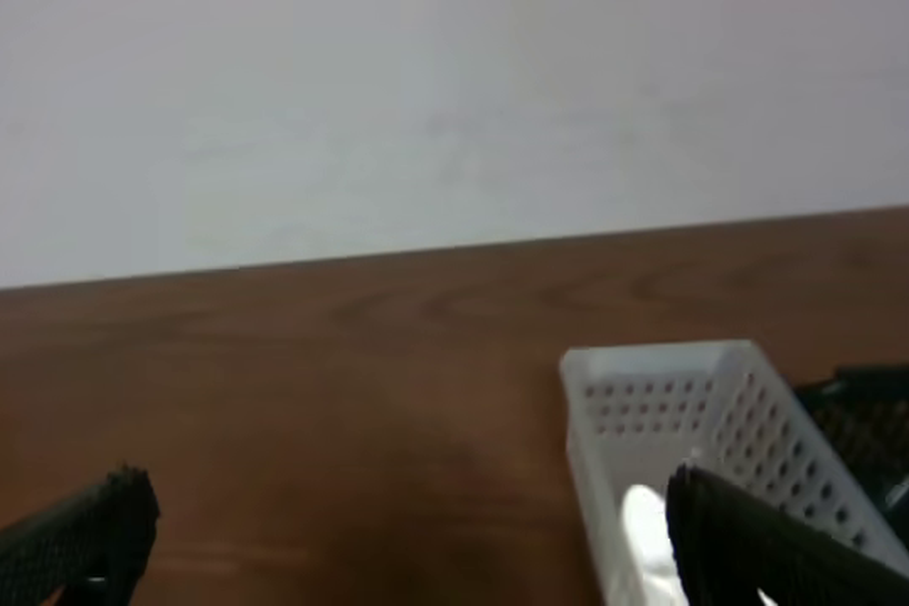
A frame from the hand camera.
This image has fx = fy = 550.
Q1. Where along the depth axis is the white container at x=675, y=403, counting from the camera, in cm?
A1. 38.4

Q2. With respect to the gripper, is the white container at x=675, y=403 located on the left or on the right?
A2. right

